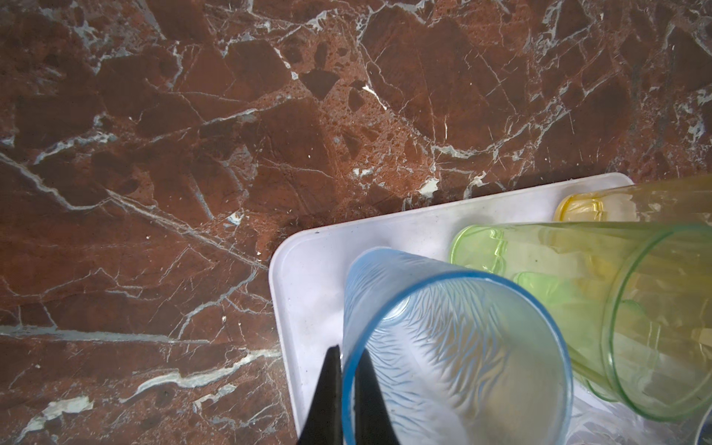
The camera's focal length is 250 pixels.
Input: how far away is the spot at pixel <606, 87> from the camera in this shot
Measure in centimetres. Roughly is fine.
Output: 27 centimetres.
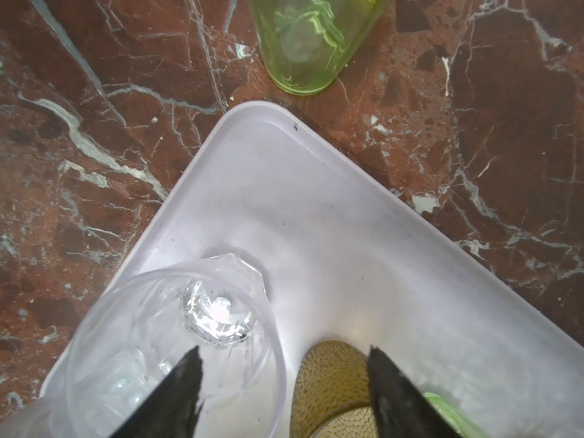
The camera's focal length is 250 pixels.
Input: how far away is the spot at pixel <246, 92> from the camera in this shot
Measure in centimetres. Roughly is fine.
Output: 18 centimetres.
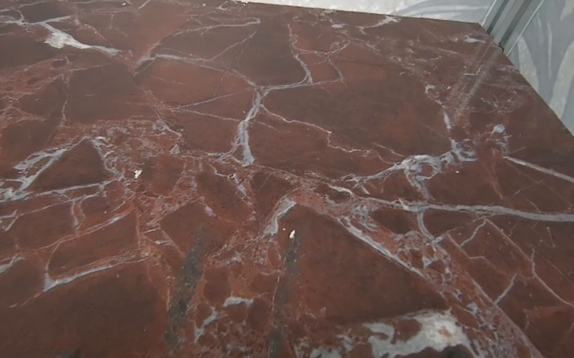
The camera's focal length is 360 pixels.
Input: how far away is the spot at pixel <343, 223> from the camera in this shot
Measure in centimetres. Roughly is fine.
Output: 22 centimetres.
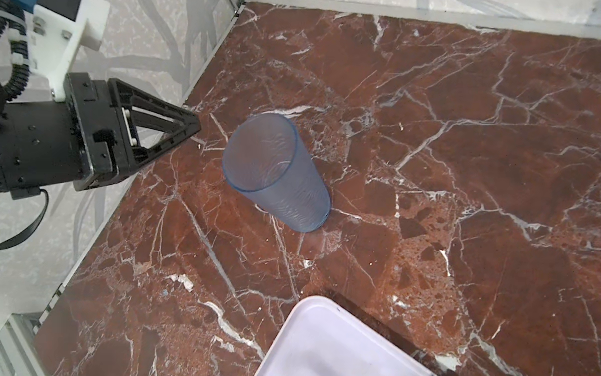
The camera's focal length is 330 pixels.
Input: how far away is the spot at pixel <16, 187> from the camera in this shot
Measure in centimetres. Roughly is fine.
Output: 22 centimetres.
